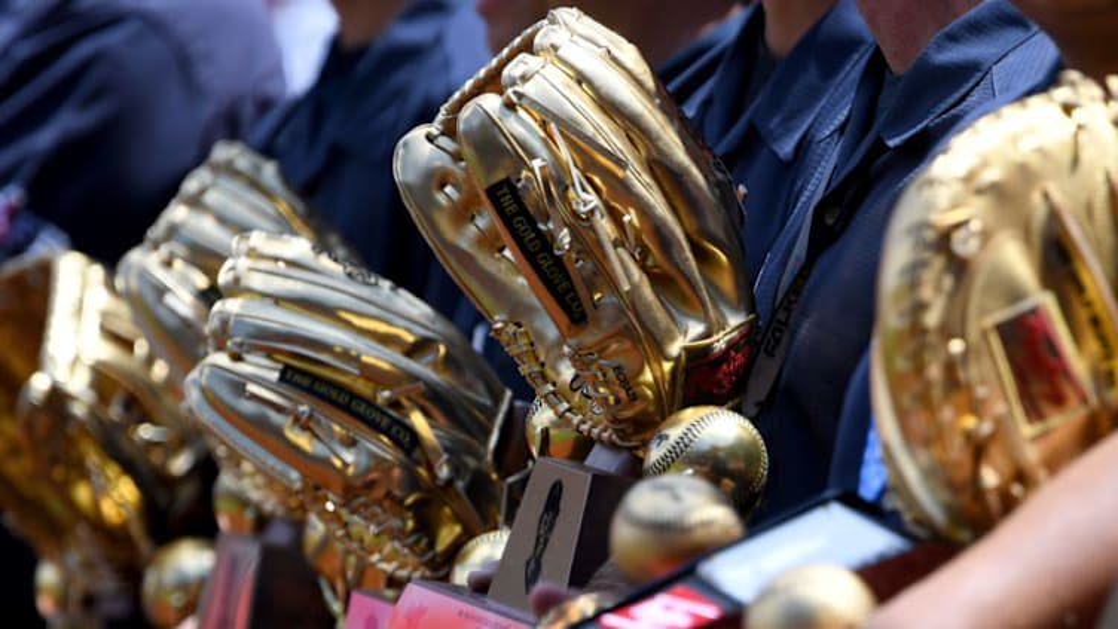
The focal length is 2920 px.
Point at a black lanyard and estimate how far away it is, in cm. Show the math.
Location: (790, 299)
Opposite edges: (742, 412), (876, 139)
Apparent size = sqrt((876 - 742)^2 + (412 - 139)^2) = 304 px
Real size ≈ 20.8 cm
Depth = focal length * real size / apparent size = 2920 * 20.8 / 304 = 199.8 cm
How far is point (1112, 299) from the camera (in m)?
1.56
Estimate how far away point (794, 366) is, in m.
1.96
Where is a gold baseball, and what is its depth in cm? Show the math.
Location: (669, 525)
Opposite edges: (610, 547), (729, 501)
Apparent size = sqrt((729 - 610)^2 + (547 - 501)^2) = 128 px
Real size ≈ 6.9 cm
Depth = focal length * real size / apparent size = 2920 * 6.9 / 128 = 157.4 cm
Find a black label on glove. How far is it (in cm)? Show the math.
Location: (535, 249)
Opposite edges: (494, 183), (583, 321)
Apparent size = sqrt((583 - 494)^2 + (321 - 183)^2) = 164 px
Real size ≈ 11.1 cm
Depth = focal length * real size / apparent size = 2920 * 11.1 / 164 = 197.6 cm
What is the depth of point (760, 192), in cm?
223.9
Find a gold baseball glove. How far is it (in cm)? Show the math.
Location: (587, 229)
Opposite edges: (498, 57), (680, 405)
Apparent size = sqrt((680 - 498)^2 + (405 - 57)^2) = 393 px
Real size ≈ 26.5 cm
Depth = focal length * real size / apparent size = 2920 * 26.5 / 393 = 196.9 cm
